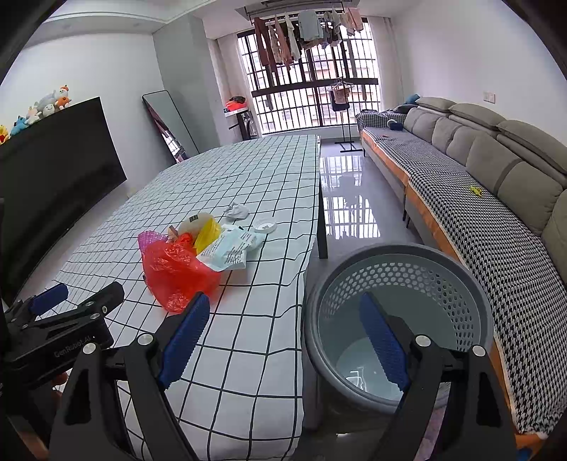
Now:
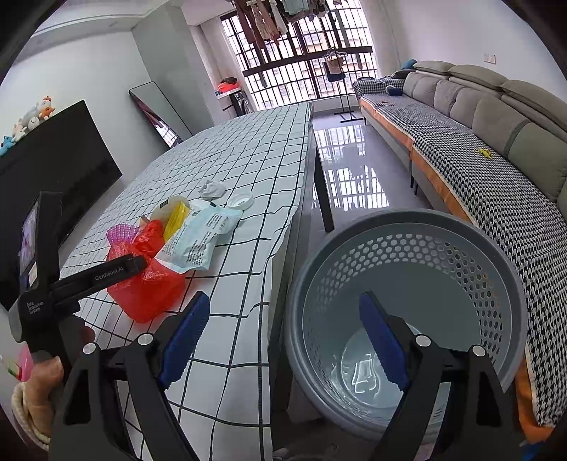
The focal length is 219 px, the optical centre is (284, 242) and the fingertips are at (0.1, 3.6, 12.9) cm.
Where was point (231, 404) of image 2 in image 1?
[270, 383]
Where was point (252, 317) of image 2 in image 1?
[288, 315]
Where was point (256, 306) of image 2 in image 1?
[291, 307]
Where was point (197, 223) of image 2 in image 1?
[232, 236]
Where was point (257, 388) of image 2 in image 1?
[293, 367]
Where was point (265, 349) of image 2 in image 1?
[299, 339]
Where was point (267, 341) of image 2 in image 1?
[300, 333]
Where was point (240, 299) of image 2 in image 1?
[273, 303]
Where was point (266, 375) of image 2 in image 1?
[300, 357]
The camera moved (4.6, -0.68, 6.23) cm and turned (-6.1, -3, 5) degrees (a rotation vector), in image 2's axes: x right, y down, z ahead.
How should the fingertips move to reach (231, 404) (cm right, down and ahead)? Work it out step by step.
Same point in image 1: (270, 383)
Lens distortion: too large to triangulate
Estimated depth ≈ 12.5 cm
Right of the camera ≈ -4.0 cm
Down from the camera ≈ 12.0 cm
From the fingertips = (right, down, depth) - fingertips = (-4.0, 12.0, 12.5) - (0.1, 3.6, 12.9) = (-4.1, 8.4, -0.4) cm
Between the fingers? no
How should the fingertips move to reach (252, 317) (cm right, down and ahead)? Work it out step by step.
Same point in image 1: (288, 315)
Lens distortion: small
With the camera's turn undone = (288, 315) rotated by (6.1, 3, -5) degrees = (304, 289)
Disparity in x = 304 - 252 = 52 px
Pixels from centre = 304 - 284 = 20 px
Depth = (focal length · move right - pixels from centre · move ahead) / disparity = (219 · 4.6 - 20 · 6.23) / 52 = (1007.4 - 124.6) / 52 = 882.8 / 52 = 17.0 cm
Right of the camera ≈ -2.6 cm
Down from the camera ≈ 6.1 cm
From the fingertips = (right, down, depth) - fingertips = (-2.6, 6.1, 17.0) - (0.1, 3.6, 12.9) = (-2.7, 2.5, 4.1) cm
Between the fingers? no
